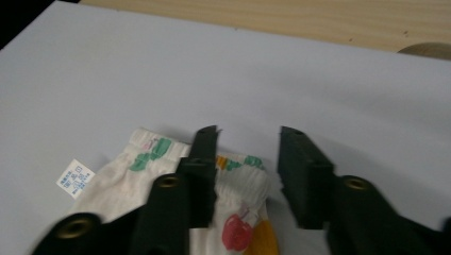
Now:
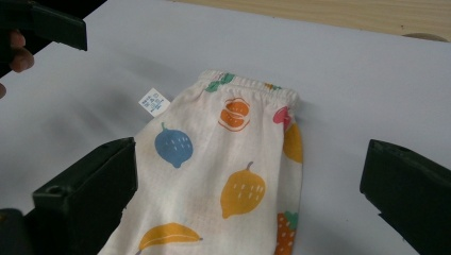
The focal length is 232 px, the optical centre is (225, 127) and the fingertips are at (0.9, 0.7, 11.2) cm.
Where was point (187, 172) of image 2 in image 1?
out of view
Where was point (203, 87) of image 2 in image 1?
[127, 164]
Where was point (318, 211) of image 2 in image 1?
out of view
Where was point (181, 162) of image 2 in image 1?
out of view
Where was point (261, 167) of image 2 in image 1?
out of view
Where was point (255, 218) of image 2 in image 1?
out of view
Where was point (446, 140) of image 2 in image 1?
out of view
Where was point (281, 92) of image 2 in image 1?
[238, 176]
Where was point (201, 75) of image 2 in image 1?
[130, 139]
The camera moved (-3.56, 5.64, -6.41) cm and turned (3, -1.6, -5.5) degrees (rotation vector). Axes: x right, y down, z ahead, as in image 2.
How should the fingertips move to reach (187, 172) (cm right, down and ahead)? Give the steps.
In image 1: out of view, so can't triangulate
Estimated depth ≈ 18.1 cm
Right of the camera = (x − centre x) × depth ÷ focal length = (187 − 225) × 18.1 ÷ 232 = -3.0 cm
Down from the camera = (y − centre y) × depth ÷ focal length = (172 − 127) × 18.1 ÷ 232 = 3.5 cm
From the fingertips = (right, down, depth) − fingertips = (-3.0, 3.5, 18.1) − (0.9, 0.7, 11.2) = (-3.9, 2.8, 6.9) cm
Between the fingers? no
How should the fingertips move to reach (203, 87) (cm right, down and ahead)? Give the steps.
In image 1: (127, 164)
Lens distortion: small
Without the rotation = (127, 164) rotated by (-3, 1.6, 5.5) degrees = (130, 167)
Parallax in y = 167 − 87 = 80 px
Pixels from centre = 167 − 127 = 40 px
Depth = (focal length × move down − pixels from centre × move ahead) ÷ parallax = (232 × 5.64 − 40 × (-6.41)) ÷ 80 = (1308.48 − (-256.4)) ÷ 80 = 1564.88 ÷ 80 = 19.6 cm
Right of the camera = (x − centre x) × depth ÷ focal length = (203 − 225) × 19.6 ÷ 232 = -1.9 cm
Down from the camera = (y − centre y) × depth ÷ focal length = (87 − 127) × 19.6 ÷ 232 = -3.4 cm
From the fingertips = (right, down, depth) − fingertips = (-1.9, -3.4, 19.6) − (0.9, 0.7, 11.2) = (-2.8, -4.1, 8.4) cm
Between the fingers? no
